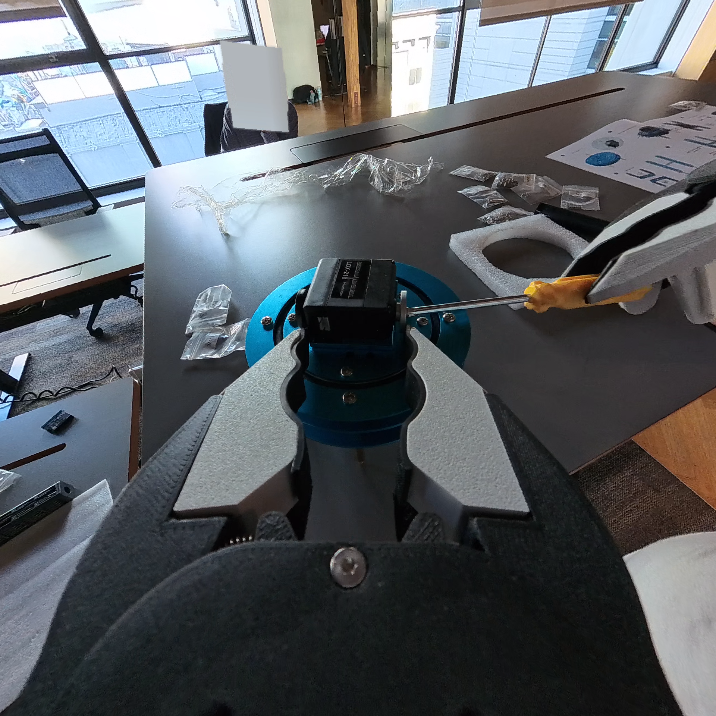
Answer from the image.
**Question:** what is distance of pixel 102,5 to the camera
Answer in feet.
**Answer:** Approx. 7.0 feet

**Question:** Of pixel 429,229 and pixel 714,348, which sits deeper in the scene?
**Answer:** Pixel 429,229

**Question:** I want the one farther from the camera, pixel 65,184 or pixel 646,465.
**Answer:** Pixel 65,184

